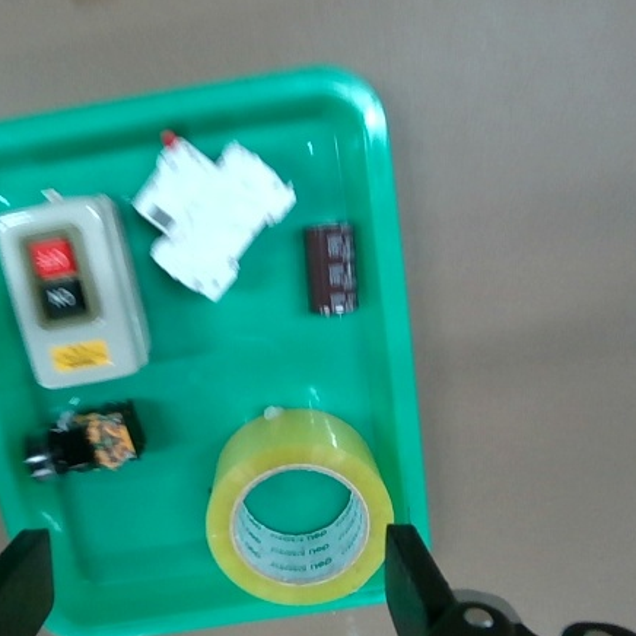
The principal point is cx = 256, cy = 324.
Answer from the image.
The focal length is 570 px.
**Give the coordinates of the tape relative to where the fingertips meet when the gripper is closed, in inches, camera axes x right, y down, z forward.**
(1.2, 3.6, 7.7)

